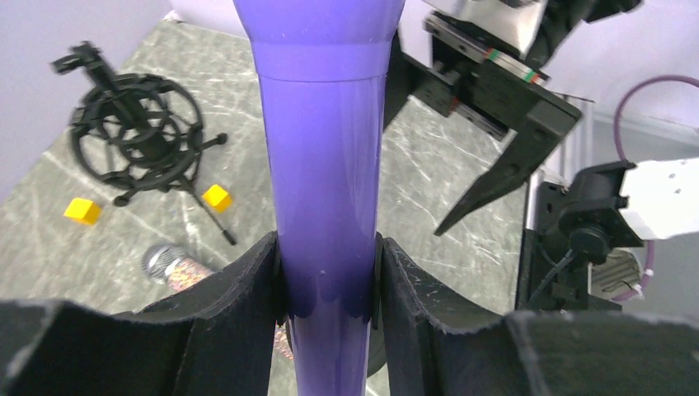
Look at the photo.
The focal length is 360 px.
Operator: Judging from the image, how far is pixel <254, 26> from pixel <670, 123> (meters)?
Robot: 0.754 m
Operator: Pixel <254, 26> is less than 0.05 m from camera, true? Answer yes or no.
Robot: No
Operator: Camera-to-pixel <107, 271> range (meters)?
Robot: 0.452 m
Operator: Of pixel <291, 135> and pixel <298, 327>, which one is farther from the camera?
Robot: Pixel <298, 327>
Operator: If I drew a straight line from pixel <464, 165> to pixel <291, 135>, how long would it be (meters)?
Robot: 0.485 m
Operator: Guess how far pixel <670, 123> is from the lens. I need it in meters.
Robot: 0.584 m
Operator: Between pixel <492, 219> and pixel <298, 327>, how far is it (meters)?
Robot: 0.429 m
